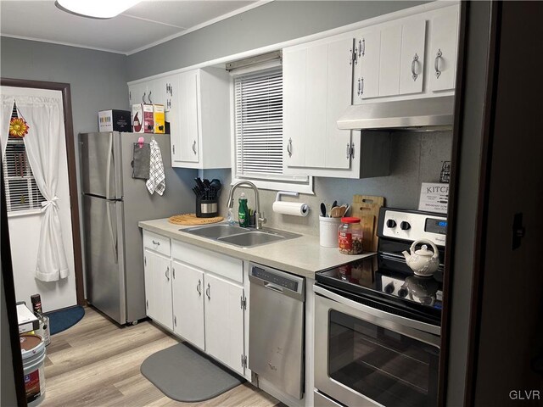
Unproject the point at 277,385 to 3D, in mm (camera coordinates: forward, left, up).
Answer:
(2305, -36, -1042)

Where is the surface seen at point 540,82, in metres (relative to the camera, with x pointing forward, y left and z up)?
(1.15, -0.77, 0.35)

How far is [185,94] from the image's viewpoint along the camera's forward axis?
129 inches

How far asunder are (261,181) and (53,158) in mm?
1947

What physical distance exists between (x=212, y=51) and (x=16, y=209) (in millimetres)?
2207

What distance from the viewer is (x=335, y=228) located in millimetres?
2438

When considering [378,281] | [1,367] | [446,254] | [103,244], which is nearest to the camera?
[1,367]

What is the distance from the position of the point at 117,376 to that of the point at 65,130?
7.42 feet

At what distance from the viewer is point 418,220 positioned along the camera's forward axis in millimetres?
2133

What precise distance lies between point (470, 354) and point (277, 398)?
169cm

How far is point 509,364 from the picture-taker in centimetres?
124

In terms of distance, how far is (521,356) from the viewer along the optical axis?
1.30 meters

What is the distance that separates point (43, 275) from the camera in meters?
3.62

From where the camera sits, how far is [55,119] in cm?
362

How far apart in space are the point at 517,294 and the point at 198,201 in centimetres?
261

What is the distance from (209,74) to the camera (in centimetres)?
319

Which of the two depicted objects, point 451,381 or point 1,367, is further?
point 451,381

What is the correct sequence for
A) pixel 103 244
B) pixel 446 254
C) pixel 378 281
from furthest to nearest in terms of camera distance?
1. pixel 103 244
2. pixel 378 281
3. pixel 446 254

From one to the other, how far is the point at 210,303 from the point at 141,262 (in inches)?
41.0

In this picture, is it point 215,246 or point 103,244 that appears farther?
point 103,244

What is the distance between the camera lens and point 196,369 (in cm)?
279

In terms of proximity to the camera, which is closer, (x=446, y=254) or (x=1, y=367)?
(x=1, y=367)

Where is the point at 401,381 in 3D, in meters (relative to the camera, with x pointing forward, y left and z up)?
(1.69, -0.55, -0.75)
